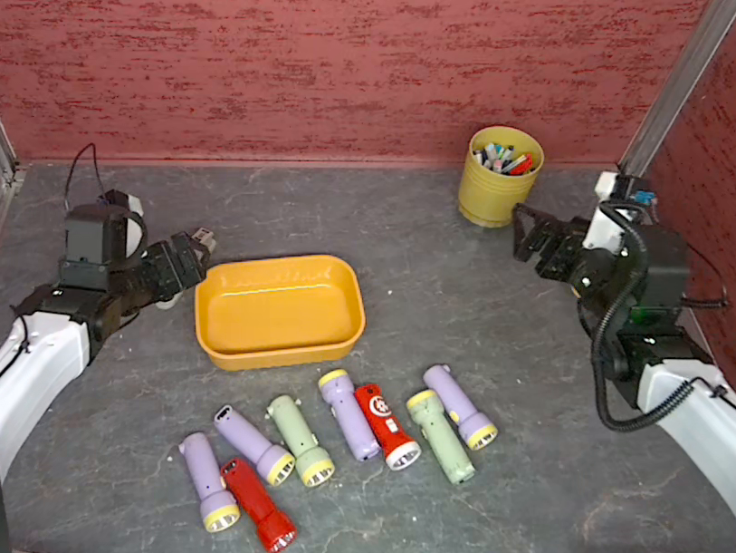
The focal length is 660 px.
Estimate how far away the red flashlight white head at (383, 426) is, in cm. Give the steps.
Physical span ≈ 12.6 cm
Edge pixels: (355, 387), (411, 466)
Span in the image = √((411 − 355)² + (466 − 387)²) = 97 px
Distance from the camera = focal length × physical span ÷ span in the image = 660 × 12.6 ÷ 97 = 85.7 cm
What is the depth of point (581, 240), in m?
0.75
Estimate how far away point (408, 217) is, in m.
1.16
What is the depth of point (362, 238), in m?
1.13
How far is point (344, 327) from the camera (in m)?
1.02
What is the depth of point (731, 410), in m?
0.54
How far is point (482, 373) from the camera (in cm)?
97.2
